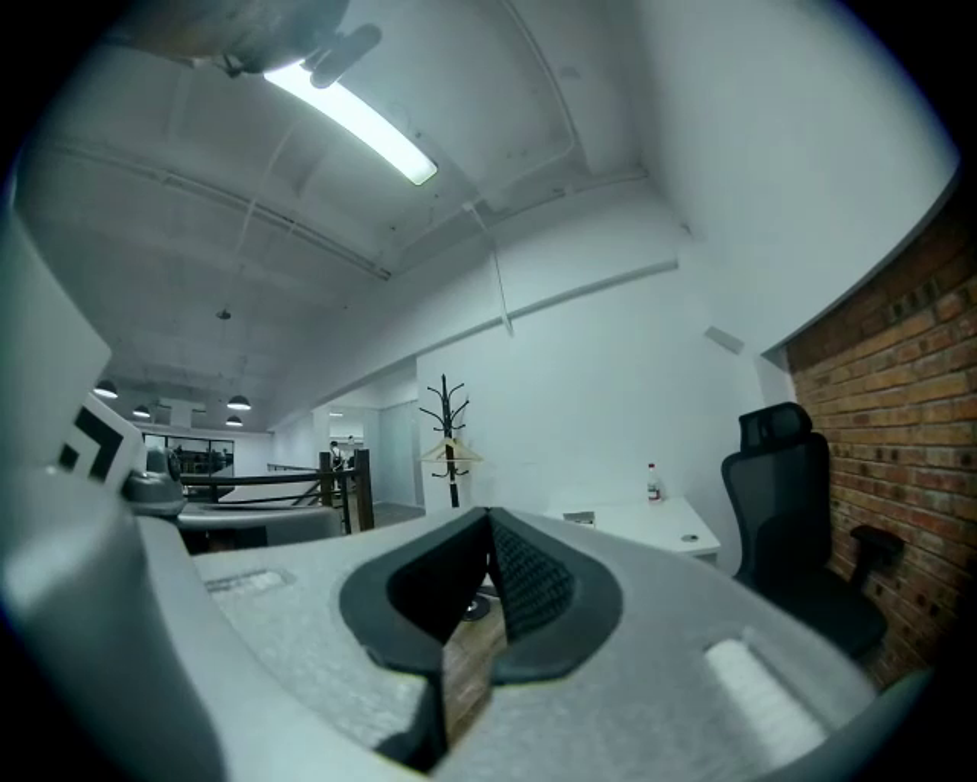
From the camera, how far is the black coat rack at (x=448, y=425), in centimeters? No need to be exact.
around 164cm
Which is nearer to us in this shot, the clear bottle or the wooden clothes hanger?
the clear bottle
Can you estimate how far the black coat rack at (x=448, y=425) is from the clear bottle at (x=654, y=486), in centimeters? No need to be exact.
around 135cm
